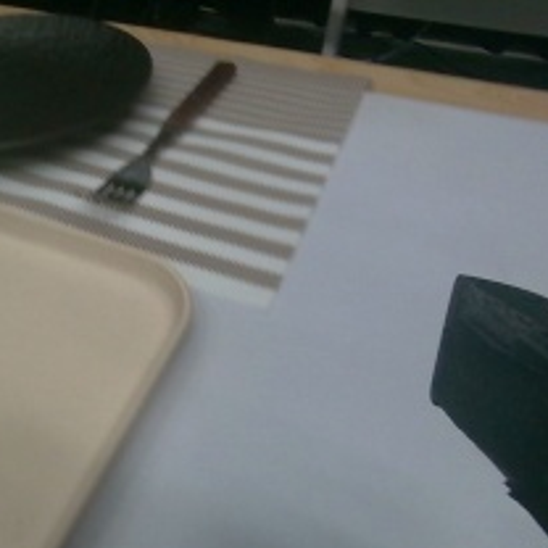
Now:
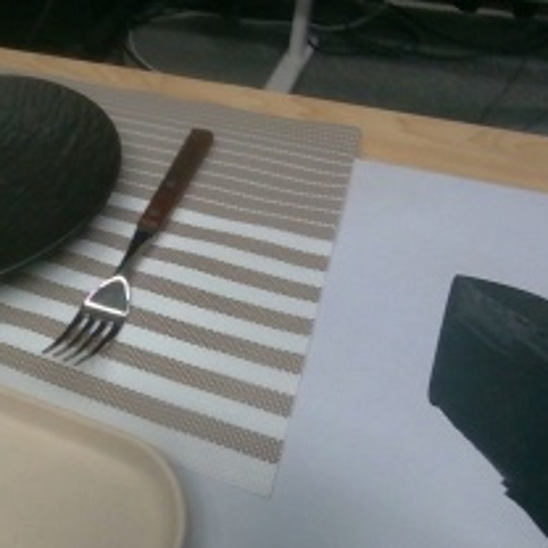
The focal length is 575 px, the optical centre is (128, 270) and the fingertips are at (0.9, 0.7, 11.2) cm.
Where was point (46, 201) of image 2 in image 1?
[81, 103]
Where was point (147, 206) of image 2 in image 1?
[171, 111]
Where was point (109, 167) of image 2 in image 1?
[140, 78]
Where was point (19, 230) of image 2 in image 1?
[57, 120]
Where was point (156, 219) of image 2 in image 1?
[179, 120]
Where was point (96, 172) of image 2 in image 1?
[127, 82]
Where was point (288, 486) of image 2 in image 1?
[285, 308]
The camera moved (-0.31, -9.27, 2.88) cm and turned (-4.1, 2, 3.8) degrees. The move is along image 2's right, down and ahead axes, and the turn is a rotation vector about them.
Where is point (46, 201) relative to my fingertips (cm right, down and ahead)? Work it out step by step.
Same point in image 1: (81, 103)
Lens distortion: small
Without the rotation = (81, 103) rotated by (4.1, -2, -3.8) degrees = (47, 61)
Shift in y = 61 - 201 = -140 px
Pixels from centre = 61 - 270 = -209 px
Depth = (focal length * move down - pixels from centre * move ahead) / shift = (575 * (-9.27) - (-209) * 2.88) / (-140) = (-5330.25 - (-601.92)) / (-140) = -4728.33 / (-140) = 33.8 cm
Right of the camera = (x - centre x) * depth / focal length = (46 - 128) * 33.8 / 575 = -4.8 cm
Down from the camera = (y - centre y) * depth / focal length = (201 - 270) * 33.8 / 575 = -4.1 cm
Offset = (right, down, depth) - fingertips = (-4.8, -4.1, 33.8) - (0.9, 0.7, 11.2) = (-5.7, -4.8, 22.6) cm
Between the fingers? no
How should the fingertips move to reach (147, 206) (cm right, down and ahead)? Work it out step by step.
Same point in image 1: (171, 111)
Lens distortion: small
Without the rotation = (171, 111) rotated by (4.1, -2, -3.8) degrees = (139, 64)
Shift in y = 64 - 206 = -142 px
Pixels from centre = 64 - 270 = -206 px
Depth = (focal length * move down - pixels from centre * move ahead) / shift = (575 * (-9.27) - (-206) * 2.88) / (-142) = (-5330.25 - (-593.28)) / (-142) = -4736.97 / (-142) = 33.4 cm
Right of the camera = (x - centre x) * depth / focal length = (147 - 128) * 33.4 / 575 = 1.1 cm
Down from the camera = (y - centre y) * depth / focal length = (206 - 270) * 33.4 / 575 = -3.7 cm
Offset = (right, down, depth) - fingertips = (1.1, -3.7, 33.4) - (0.9, 0.7, 11.2) = (0.2, -4.4, 22.2) cm
Between the fingers? no
